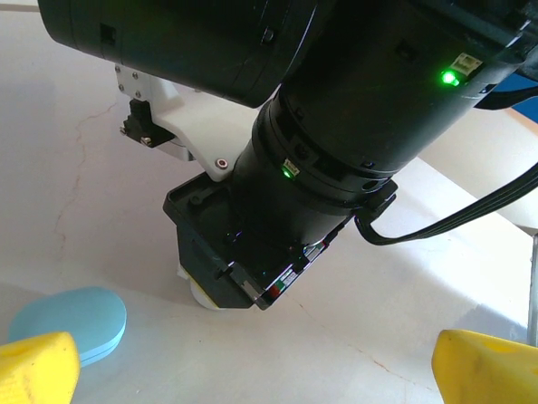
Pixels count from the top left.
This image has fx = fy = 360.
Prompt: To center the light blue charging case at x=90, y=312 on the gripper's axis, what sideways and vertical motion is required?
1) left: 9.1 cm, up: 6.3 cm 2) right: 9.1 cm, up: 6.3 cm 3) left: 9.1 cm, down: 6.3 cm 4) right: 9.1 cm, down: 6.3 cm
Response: 3) left: 9.1 cm, down: 6.3 cm

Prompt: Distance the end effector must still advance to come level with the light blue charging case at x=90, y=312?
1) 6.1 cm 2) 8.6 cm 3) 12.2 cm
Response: 2) 8.6 cm

